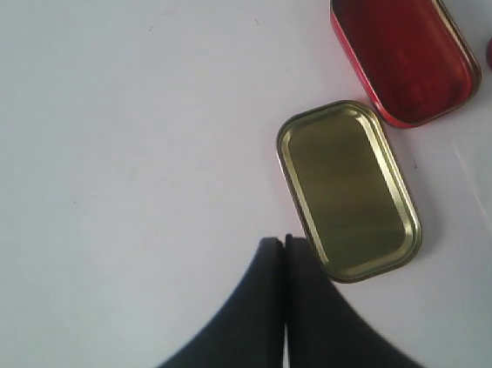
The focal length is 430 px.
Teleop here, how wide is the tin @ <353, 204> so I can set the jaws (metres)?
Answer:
0.086 m
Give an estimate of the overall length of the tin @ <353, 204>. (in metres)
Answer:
0.136 m
